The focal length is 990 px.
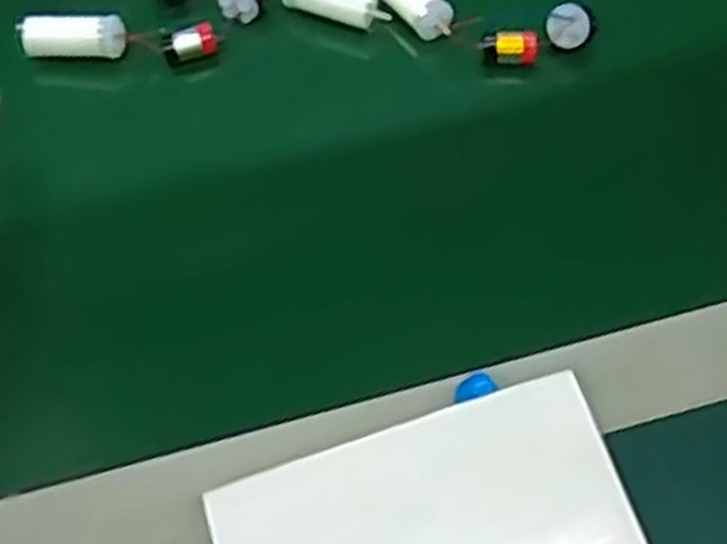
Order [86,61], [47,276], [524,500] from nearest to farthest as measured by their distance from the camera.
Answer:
[524,500], [86,61], [47,276]

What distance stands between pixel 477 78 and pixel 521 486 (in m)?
0.231

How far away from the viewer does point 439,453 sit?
38.5 centimetres

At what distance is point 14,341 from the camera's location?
1.964ft

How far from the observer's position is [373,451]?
38.8cm

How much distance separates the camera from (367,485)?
382 mm

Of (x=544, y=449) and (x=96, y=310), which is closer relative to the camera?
(x=544, y=449)

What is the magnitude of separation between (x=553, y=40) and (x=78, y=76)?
25.3 centimetres

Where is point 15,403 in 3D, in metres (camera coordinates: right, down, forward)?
(-0.209, 0.079, 0.601)

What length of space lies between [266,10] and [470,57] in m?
0.114

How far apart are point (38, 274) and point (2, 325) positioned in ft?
0.120

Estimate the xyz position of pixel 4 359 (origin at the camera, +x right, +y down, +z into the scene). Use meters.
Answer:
(-0.214, 0.052, 0.595)

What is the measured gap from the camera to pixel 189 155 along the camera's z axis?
630 millimetres

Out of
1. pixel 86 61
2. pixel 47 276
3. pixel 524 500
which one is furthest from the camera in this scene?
pixel 47 276

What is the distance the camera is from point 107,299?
0.637 m

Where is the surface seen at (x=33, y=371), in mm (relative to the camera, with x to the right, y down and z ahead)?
(-201, 61, 609)

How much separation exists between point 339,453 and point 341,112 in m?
0.290

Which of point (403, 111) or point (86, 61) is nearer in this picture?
point (86, 61)

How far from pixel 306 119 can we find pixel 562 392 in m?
0.300

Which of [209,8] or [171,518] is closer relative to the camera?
[171,518]

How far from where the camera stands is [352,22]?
51.8 cm

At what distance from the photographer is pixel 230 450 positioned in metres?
0.404

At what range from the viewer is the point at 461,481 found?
0.380 metres
